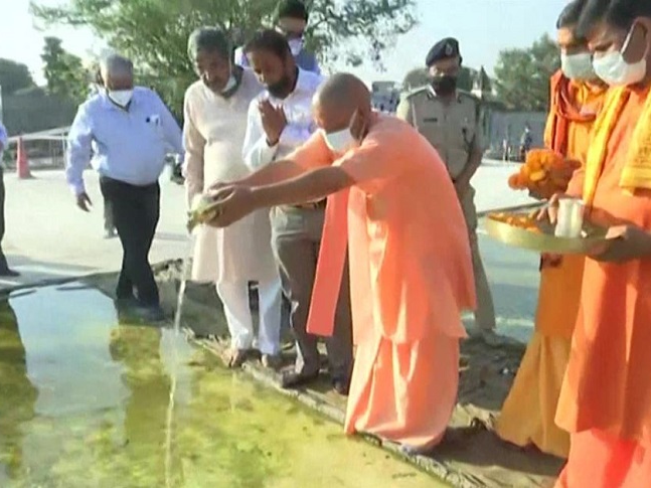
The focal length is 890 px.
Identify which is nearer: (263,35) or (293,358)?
(263,35)

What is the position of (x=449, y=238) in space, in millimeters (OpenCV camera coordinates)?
(513, -21, 3689)

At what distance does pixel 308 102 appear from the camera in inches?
173

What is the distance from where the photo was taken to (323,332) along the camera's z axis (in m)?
4.09

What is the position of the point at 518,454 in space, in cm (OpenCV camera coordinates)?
(83, 90, 380)

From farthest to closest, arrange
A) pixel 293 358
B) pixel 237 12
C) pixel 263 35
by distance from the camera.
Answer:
pixel 237 12, pixel 293 358, pixel 263 35

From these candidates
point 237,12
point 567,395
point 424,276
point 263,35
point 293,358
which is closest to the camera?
point 567,395

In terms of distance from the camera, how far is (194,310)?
6.20 meters

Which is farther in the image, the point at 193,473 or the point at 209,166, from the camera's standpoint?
the point at 209,166

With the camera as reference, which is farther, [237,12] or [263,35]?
[237,12]

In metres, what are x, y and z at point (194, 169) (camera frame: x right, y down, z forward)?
(-0.74, -0.42, 5.05)

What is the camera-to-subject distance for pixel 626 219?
2.62 m

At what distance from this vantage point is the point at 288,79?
4.38 m

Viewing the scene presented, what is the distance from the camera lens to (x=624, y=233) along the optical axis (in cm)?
247

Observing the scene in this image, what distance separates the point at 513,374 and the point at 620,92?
94.2 inches

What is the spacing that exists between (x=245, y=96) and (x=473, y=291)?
5.77 ft

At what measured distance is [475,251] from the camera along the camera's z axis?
5.40 metres

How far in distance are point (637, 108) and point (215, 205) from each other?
4.66ft

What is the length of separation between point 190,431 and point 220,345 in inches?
47.2

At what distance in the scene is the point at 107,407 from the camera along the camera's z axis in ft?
14.9

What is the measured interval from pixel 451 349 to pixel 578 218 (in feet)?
3.96

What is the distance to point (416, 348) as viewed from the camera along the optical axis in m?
3.69

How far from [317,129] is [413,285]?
97cm
